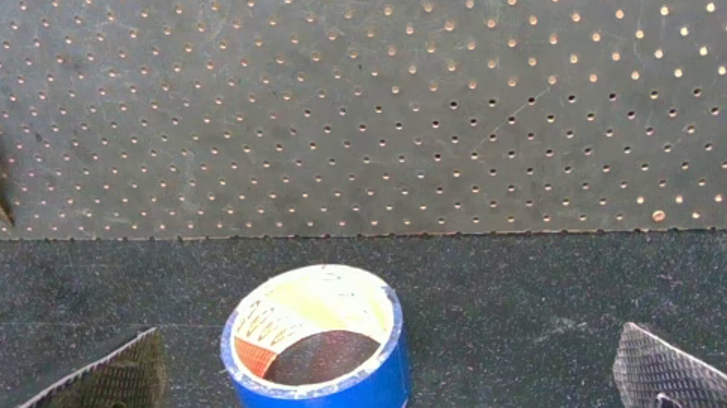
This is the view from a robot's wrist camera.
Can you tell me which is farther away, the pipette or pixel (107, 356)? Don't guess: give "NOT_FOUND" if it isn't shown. NOT_FOUND
